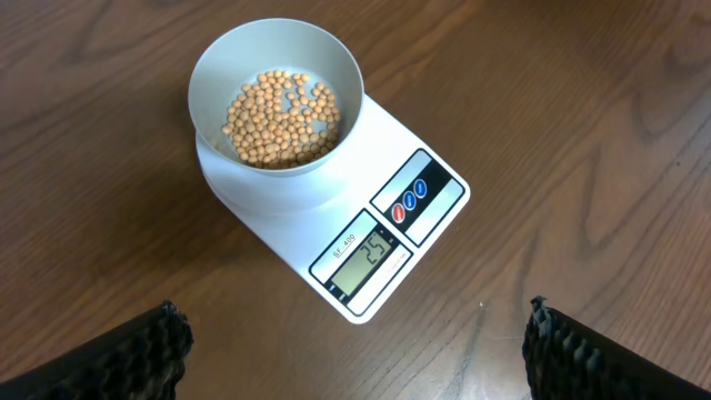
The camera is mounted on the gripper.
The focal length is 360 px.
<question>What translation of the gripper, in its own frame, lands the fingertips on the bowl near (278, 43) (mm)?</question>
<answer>Left by 60 millimeters, up by 58 millimeters, forward by 225 millimeters.</answer>
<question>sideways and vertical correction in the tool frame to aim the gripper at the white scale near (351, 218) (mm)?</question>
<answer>Left by 5 millimeters, down by 69 millimeters.</answer>
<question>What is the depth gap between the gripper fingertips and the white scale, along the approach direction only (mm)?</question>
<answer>184 millimeters.</answer>
